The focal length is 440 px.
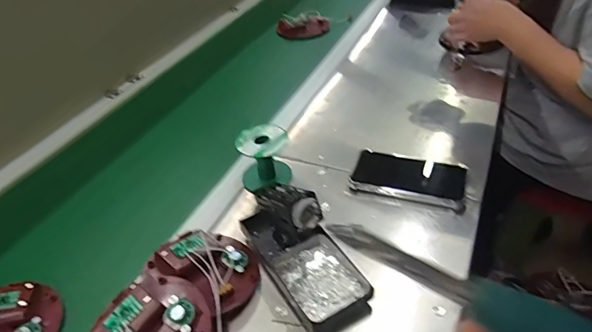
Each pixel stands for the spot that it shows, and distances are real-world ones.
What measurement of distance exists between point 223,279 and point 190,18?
100.2cm

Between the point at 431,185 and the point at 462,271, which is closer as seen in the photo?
the point at 462,271

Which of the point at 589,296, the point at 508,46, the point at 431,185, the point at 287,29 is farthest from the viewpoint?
the point at 287,29

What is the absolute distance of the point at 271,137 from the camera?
58.5cm

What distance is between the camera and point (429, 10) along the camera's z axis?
1.102 meters

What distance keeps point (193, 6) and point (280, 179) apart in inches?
32.34

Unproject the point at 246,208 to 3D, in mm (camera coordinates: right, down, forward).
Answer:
(-65, 56, 576)

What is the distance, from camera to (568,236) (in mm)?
1348

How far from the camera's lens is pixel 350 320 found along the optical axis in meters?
0.460

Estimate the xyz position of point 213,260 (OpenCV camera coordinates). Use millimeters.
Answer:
(-88, 101, 465)

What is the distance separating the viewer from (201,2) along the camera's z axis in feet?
4.023

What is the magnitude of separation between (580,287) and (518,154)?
272 millimetres

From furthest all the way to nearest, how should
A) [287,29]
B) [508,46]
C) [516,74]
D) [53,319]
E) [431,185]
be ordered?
[287,29] → [516,74] → [508,46] → [431,185] → [53,319]

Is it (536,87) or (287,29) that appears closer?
(536,87)

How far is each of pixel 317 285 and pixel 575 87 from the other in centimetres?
55.6

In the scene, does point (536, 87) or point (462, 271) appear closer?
point (462, 271)

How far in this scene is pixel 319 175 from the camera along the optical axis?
613 millimetres

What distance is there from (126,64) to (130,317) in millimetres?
1078

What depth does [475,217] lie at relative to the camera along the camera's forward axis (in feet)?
1.767

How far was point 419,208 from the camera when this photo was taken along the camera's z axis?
538 mm

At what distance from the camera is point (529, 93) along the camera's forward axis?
33.81 inches

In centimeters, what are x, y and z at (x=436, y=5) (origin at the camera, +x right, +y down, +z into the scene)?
(34.7, -39.8, 108.1)

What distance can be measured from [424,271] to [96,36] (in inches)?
50.19
